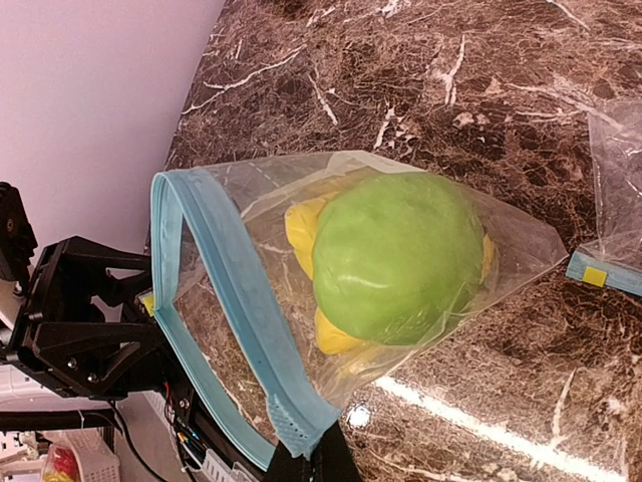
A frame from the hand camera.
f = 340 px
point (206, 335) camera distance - 39.9 cm.
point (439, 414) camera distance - 21.1 cm.
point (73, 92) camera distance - 44.3 cm.
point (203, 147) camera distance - 47.0 cm.
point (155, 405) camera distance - 46.8 cm.
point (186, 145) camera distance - 51.1 cm.
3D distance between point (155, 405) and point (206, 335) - 19.9 cm.
